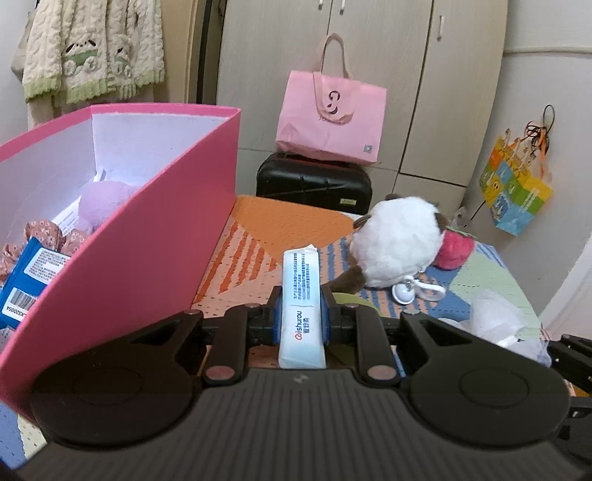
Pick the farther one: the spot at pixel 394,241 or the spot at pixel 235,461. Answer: the spot at pixel 394,241
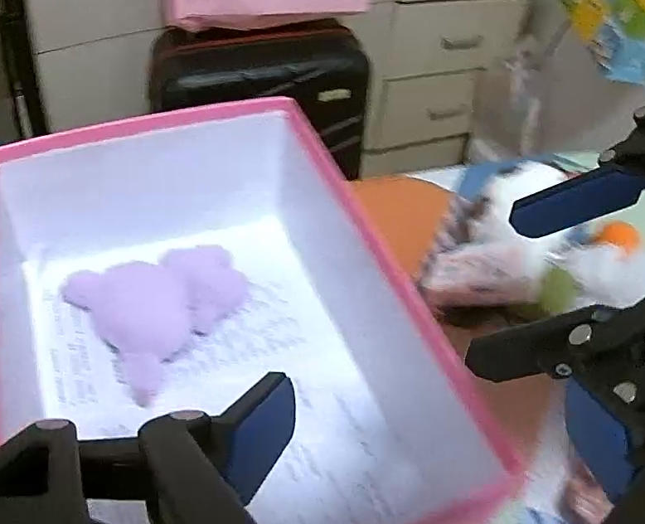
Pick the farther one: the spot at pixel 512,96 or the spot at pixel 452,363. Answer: the spot at pixel 512,96
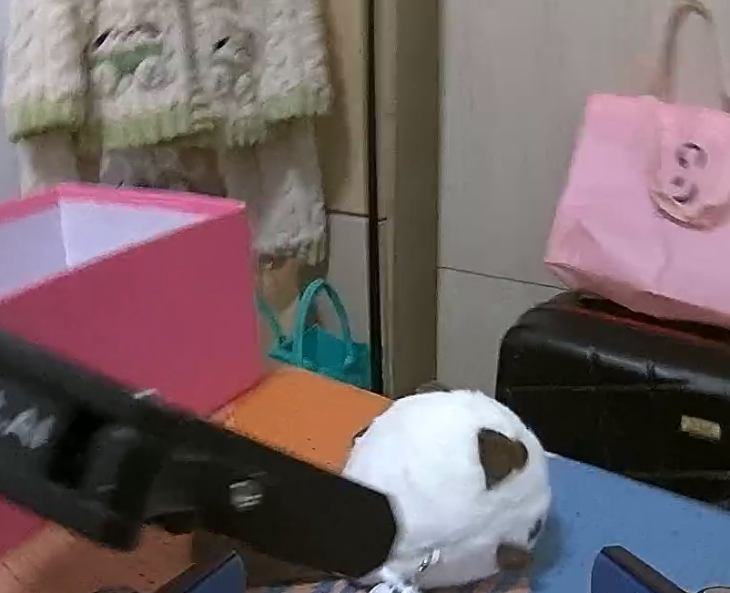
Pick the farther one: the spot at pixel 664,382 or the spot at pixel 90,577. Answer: the spot at pixel 664,382
